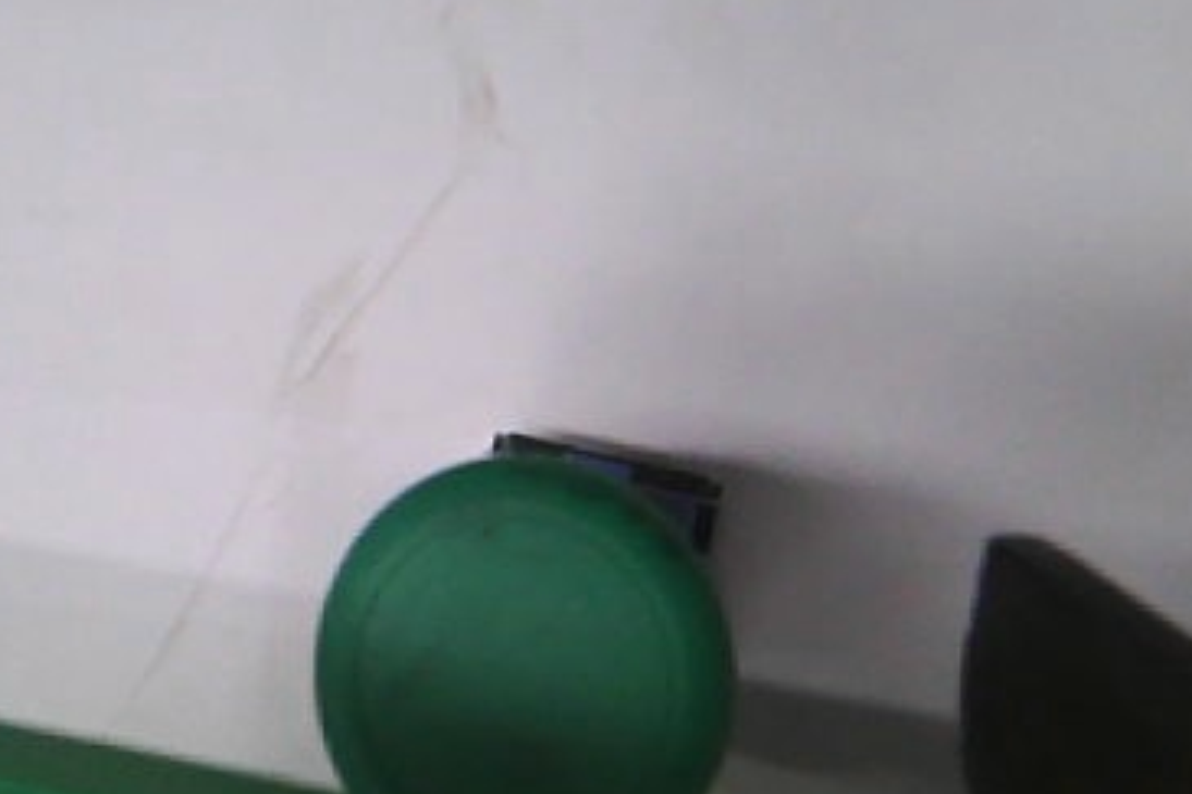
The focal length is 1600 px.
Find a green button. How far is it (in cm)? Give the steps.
Location: (520, 648)
Edges: (318, 673), (733, 673)
Apparent span = 733 - 318 = 415 px
Real span ≈ 3.9 cm
Depth = focal length * real span / apparent span = 1600 * 3.9 / 415 = 15.0 cm
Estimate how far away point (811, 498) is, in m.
0.22
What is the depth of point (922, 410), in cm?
21.7
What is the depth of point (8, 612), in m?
0.23
